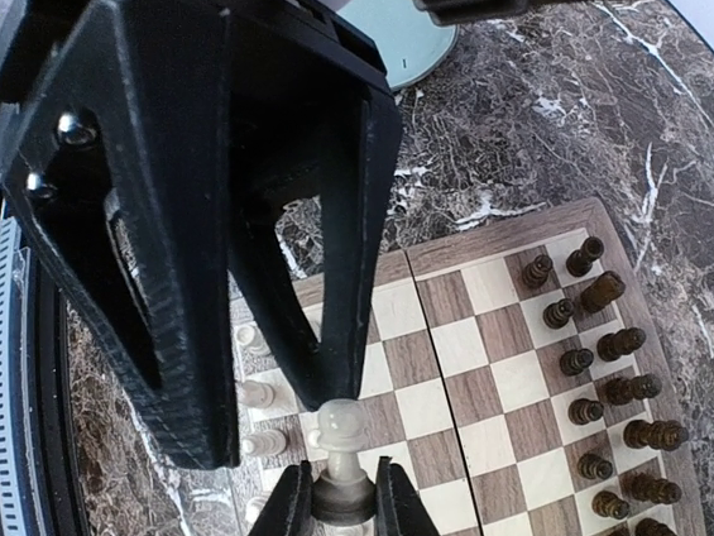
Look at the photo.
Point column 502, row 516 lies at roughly 0.212 metres from the camera.
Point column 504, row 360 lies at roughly 0.242 metres from the camera.
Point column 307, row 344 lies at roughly 0.108 metres from the camera.
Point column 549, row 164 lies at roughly 0.308 metres from the camera.
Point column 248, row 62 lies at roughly 0.081 metres from the camera.
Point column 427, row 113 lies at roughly 0.340 metres from the camera.
